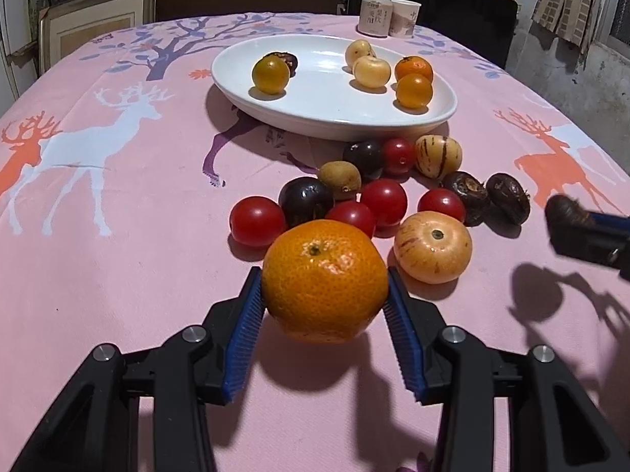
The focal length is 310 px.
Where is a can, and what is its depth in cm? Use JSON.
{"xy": [375, 14], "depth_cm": 54.4}
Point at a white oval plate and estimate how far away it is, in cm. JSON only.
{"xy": [322, 102], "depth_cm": 30.0}
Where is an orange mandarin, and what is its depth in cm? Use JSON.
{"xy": [324, 279], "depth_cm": 9.7}
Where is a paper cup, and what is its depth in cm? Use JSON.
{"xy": [404, 15], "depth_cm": 56.3}
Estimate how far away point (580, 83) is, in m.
1.082
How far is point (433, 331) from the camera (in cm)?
8.1
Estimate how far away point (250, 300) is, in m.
0.097
